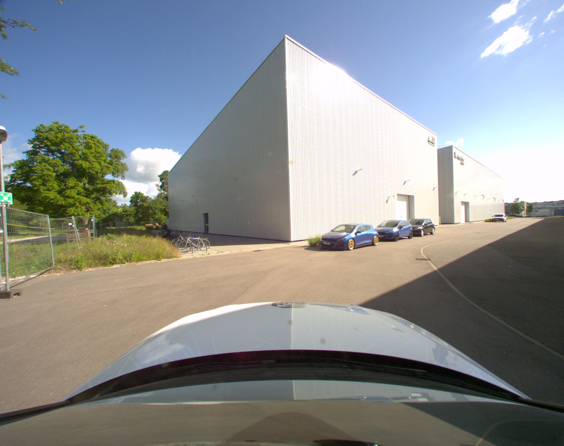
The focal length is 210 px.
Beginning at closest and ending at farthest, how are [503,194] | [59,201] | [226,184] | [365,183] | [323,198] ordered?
[323,198] → [365,183] → [226,184] → [59,201] → [503,194]

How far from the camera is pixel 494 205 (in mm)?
61826

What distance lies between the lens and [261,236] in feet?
58.9

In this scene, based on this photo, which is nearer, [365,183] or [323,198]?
[323,198]

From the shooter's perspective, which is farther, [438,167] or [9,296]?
[438,167]

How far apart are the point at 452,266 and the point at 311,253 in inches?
212

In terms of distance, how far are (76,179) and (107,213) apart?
17465mm

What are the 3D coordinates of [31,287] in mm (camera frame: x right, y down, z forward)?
(-6730, 1724, 5582)

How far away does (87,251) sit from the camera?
859cm

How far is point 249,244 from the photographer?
14.8 metres

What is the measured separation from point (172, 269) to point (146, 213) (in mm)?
83872

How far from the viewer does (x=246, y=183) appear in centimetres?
1980

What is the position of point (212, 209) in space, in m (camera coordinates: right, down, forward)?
(-9.56, -1.54, 27.48)

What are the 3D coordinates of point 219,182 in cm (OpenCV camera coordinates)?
(-809, -464, 2549)

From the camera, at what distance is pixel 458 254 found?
9.05 m

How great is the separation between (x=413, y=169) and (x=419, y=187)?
2.75 m

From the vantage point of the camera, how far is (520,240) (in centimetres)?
1198

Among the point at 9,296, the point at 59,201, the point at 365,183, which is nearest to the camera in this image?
the point at 9,296

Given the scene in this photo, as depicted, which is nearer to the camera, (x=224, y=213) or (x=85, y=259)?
(x=85, y=259)

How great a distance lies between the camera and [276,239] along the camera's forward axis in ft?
53.7

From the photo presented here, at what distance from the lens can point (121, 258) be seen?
337 inches

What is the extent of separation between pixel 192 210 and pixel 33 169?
2368 centimetres

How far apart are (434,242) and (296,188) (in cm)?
986
